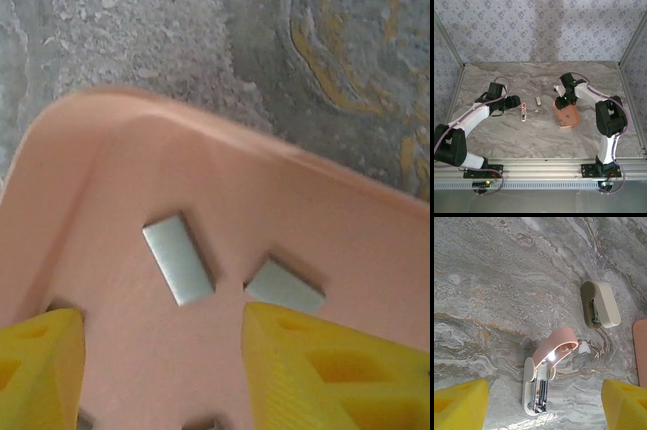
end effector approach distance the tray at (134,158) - 5.1 cm
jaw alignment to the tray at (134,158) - 0.8 cm left, then 1.5 cm up
